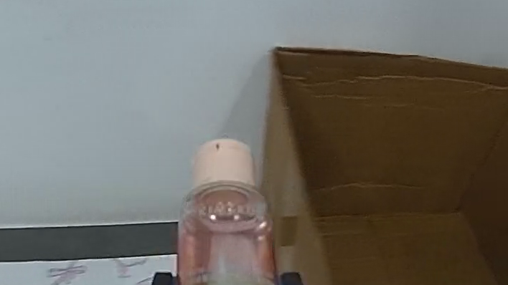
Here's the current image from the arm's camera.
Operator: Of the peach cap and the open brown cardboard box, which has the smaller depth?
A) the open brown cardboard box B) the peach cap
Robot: B
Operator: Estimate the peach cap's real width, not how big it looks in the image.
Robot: 20 mm
